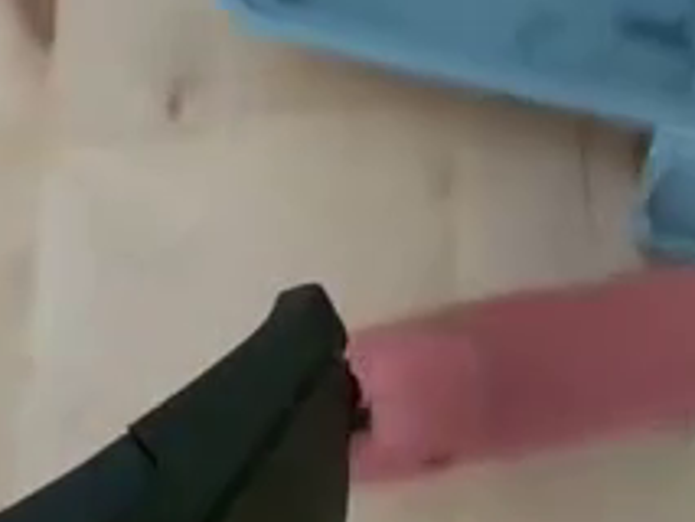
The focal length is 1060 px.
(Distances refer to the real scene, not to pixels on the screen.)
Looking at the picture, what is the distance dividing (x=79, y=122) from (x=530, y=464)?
114mm

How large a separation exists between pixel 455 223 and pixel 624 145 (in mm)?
34

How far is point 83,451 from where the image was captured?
214 millimetres

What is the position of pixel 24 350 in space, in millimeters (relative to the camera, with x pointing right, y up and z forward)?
(-64, -17, 220)

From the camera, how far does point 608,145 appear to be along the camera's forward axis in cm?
18.8

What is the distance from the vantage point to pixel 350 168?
0.20 meters

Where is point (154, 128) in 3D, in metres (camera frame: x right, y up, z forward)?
(-0.038, 0.027, 0.217)

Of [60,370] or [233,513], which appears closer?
[233,513]

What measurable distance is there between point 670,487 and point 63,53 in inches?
5.83

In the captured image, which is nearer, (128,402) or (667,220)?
(667,220)

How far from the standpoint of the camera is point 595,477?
184 millimetres

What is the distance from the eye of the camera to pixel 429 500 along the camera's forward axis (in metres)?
0.19

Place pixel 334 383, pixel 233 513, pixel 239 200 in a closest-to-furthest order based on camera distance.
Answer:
pixel 233 513 → pixel 334 383 → pixel 239 200

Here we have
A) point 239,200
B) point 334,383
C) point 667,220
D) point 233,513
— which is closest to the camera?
point 233,513

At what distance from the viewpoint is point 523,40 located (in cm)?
18.8

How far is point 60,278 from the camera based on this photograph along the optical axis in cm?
22.0

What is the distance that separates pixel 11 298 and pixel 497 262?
0.10 m

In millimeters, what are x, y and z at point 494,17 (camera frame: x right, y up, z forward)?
(27, 45, 190)

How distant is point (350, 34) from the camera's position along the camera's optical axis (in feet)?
0.59

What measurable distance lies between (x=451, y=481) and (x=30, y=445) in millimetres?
84

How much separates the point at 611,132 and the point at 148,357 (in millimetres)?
99

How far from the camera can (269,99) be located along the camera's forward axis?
210 mm

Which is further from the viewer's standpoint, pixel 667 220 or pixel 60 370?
pixel 60 370
